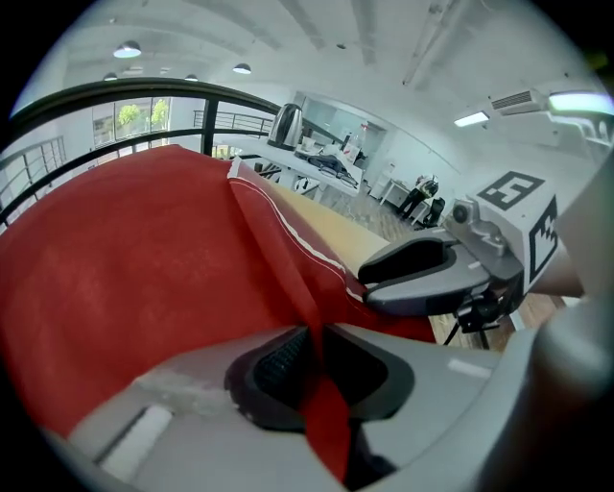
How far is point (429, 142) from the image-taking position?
9.097 feet

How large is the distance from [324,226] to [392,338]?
0.196 m

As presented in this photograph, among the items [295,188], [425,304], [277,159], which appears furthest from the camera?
[295,188]

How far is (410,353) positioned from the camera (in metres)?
0.053

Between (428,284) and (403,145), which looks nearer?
(428,284)

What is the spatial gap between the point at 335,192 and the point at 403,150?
269.5cm

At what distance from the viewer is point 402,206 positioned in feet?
11.269

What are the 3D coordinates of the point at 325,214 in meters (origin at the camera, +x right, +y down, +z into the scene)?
(0.027, -0.069, 0.269)

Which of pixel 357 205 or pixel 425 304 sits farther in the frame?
pixel 357 205

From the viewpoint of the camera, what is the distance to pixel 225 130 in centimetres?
61.9

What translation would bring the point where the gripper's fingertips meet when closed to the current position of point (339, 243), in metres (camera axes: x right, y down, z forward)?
(0.034, -0.065, 0.110)

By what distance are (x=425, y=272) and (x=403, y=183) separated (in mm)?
4754

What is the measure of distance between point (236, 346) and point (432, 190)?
420.3 centimetres

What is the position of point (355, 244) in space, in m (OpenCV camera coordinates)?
(0.072, -0.011, 0.233)

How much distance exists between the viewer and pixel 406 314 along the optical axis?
0.096 m

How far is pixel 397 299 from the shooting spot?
94 mm

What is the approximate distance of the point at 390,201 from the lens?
390.4cm

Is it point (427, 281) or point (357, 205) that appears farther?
point (357, 205)

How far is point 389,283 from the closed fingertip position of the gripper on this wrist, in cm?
6.0

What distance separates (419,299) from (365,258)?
132 mm

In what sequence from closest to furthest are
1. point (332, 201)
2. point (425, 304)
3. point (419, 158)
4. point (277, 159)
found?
point (425, 304) → point (277, 159) → point (332, 201) → point (419, 158)

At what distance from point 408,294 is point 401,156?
16.134ft

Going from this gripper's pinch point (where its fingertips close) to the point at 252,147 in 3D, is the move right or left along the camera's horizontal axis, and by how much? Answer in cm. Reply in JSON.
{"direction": "left", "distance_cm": 24.8}

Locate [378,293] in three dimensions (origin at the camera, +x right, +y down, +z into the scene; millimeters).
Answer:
(52, 33, 106)

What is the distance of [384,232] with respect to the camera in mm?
2405

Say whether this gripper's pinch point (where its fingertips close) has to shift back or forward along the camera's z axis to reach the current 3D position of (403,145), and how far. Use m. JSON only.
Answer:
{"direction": "forward", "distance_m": 3.054}

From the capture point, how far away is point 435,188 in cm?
267.1
